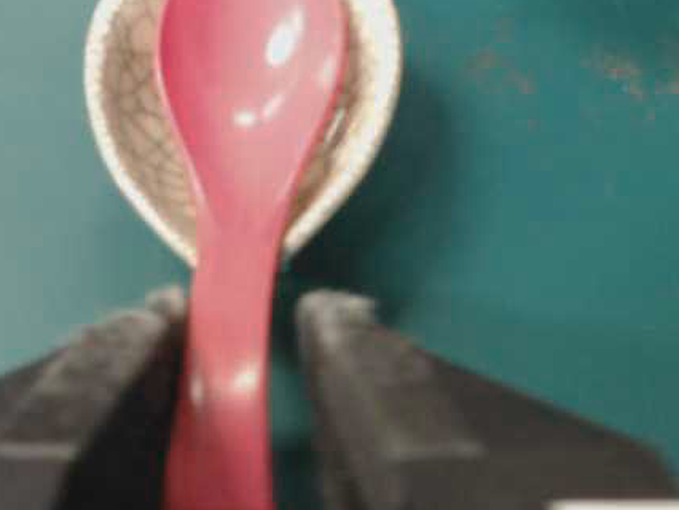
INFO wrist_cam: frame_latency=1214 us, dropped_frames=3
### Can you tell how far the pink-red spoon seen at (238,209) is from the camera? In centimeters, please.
18.7 cm.

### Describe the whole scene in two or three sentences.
A glossy pink-red spoon lies over a pale-rimmed dish with a crackled brown and cream inside, on a teal surface. Two dark gripper fingers reach in from the bottom, one on each side of the spoon's handle. The surface has some reddish-brown marks at the upper right.

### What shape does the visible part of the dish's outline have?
A teardrop, narrowing toward the bottom

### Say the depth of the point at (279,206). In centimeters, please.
18.8 cm.

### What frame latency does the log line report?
The log line reports a frame latency of 1214 us.

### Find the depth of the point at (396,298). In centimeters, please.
20.7 cm.

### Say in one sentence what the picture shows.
The picture shows a gripper with its two dark fingers on either side of the handle of a pink-red spoon that rests on a dish.

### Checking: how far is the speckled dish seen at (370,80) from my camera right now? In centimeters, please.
20.8 cm.

